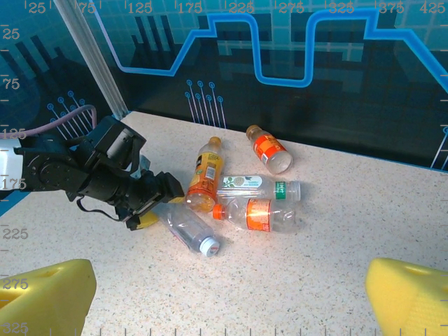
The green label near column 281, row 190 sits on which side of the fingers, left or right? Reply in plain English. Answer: Right, as far as I can tell.
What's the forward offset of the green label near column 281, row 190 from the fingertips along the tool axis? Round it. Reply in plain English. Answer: Close to 38 cm.
